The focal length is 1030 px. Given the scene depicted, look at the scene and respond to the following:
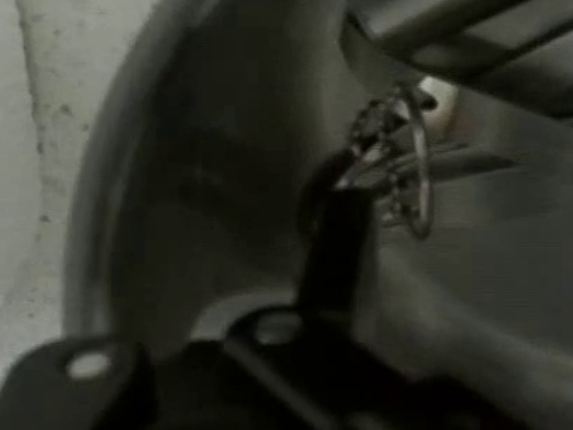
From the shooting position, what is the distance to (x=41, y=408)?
0.349ft

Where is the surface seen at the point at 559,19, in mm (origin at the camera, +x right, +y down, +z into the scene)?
(50, -36, 181)

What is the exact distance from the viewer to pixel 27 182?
0.242 metres

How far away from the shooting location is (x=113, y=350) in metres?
0.114

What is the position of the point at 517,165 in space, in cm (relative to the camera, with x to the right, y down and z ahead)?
(4.6, -1.0, 20.4)

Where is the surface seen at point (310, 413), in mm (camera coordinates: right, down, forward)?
(3, 19, 103)

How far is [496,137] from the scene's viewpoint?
0.199 metres

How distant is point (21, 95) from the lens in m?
0.234

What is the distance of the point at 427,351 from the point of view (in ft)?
0.720

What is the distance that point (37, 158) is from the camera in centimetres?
24.4

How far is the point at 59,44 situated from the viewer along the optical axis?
23.6 cm

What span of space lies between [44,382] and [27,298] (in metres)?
0.163

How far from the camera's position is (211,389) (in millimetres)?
117
